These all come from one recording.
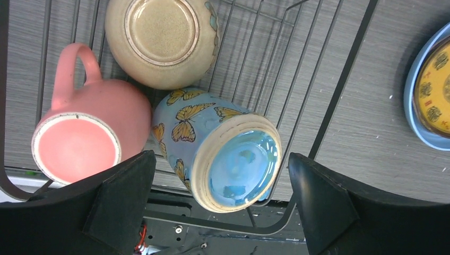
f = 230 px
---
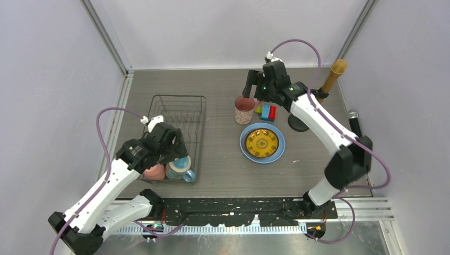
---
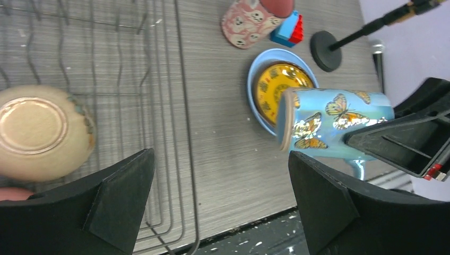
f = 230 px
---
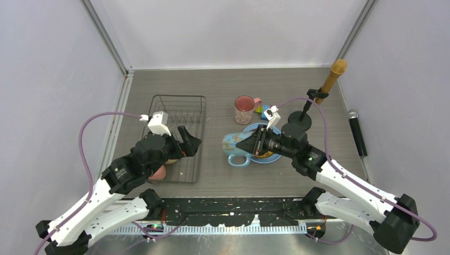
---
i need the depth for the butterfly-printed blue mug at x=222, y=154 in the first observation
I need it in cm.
About 15.8 cm from the camera.

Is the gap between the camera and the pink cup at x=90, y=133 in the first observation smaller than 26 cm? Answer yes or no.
yes

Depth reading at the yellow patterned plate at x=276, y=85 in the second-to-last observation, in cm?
About 48.3 cm from the camera.

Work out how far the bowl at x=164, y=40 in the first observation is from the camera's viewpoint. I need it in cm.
About 18.8 cm from the camera.

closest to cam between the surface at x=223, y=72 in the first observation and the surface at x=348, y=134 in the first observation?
It's the surface at x=223, y=72 in the first observation.

